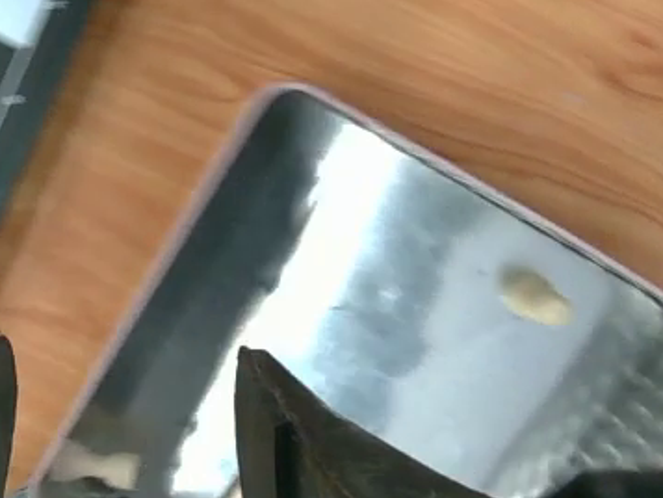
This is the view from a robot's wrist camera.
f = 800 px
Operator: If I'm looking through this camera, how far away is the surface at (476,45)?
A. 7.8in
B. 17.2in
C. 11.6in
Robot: C. 11.6in
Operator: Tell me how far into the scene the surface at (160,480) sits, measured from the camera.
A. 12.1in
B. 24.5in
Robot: A. 12.1in
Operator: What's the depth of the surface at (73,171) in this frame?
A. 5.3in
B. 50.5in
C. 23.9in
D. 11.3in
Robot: D. 11.3in
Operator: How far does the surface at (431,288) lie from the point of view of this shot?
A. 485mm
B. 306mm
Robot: B. 306mm
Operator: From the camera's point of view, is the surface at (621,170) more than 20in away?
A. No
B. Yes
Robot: A. No
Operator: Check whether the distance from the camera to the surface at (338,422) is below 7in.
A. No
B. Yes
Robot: B. Yes
